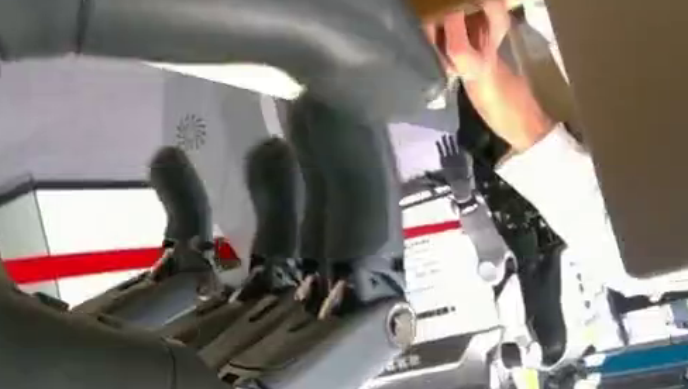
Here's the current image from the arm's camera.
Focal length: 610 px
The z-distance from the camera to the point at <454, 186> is 2.06 metres.
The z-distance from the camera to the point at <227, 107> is 1.52 metres.
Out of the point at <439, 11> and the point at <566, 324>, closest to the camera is the point at <439, 11>.
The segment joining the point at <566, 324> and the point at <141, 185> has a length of 2.52 metres.
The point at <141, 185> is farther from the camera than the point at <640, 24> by 3.27 metres.
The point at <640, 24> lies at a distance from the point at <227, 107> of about 1.31 metres.
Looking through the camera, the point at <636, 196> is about 0.27 metres away.
